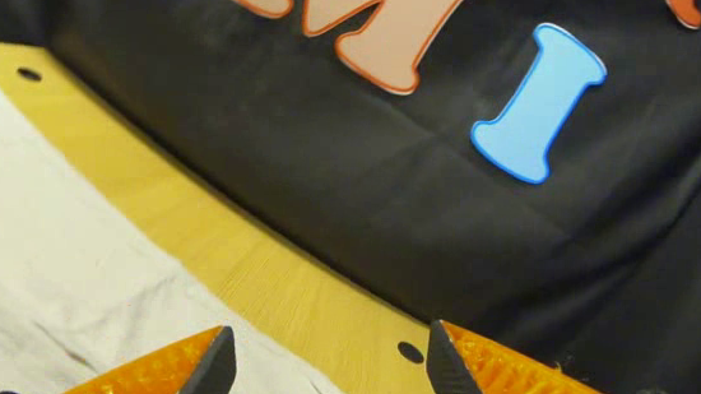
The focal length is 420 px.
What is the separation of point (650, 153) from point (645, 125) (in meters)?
0.071

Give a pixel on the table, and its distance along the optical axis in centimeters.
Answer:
(279, 287), 57.7 centimeters

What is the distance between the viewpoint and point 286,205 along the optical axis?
701 mm

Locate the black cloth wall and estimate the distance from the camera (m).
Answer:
[662, 223], 0.755 m

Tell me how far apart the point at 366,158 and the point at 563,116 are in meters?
0.362

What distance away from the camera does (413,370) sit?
22.20 inches

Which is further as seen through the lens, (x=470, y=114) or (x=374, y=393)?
(x=470, y=114)

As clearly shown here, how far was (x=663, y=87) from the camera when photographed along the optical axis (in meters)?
0.647

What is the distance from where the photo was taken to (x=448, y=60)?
1.983 ft

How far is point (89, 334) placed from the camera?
268 mm

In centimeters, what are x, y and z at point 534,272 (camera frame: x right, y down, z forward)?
(36.4, 17.6, 74.2)

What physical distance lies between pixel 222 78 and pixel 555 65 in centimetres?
57.3

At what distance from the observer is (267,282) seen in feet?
1.866

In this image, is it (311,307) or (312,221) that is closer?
(311,307)

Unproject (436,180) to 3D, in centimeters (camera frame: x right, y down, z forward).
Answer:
(14.1, -2.9, 65.9)

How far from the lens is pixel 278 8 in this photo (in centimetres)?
58.1

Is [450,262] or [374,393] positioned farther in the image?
[450,262]

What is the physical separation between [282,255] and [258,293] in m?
0.145

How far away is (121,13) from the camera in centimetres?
59.1
